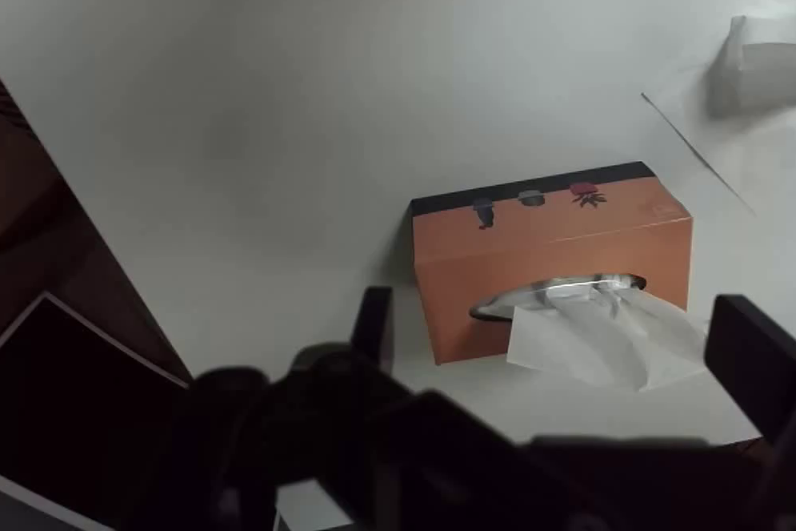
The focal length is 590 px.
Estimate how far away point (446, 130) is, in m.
0.557
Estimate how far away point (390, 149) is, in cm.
56.3
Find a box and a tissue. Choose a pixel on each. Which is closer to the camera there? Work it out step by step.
Box: pixel (585, 223), depth ≈ 49.9 cm
Tissue: pixel (613, 337), depth ≈ 44.9 cm
Compare the depths: 44.9 < 49.9
Closer to the camera: tissue
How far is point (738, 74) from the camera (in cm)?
50.1
